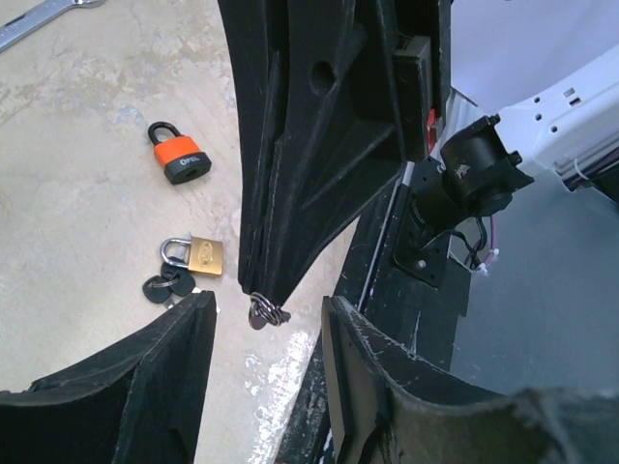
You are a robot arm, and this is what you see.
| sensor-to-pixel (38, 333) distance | 307 mm |
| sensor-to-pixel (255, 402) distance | 357 mm |
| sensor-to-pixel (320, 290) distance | 438 mm |
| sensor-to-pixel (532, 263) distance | 601 mm |
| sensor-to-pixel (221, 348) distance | 365 mm |
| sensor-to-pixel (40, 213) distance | 348 mm |
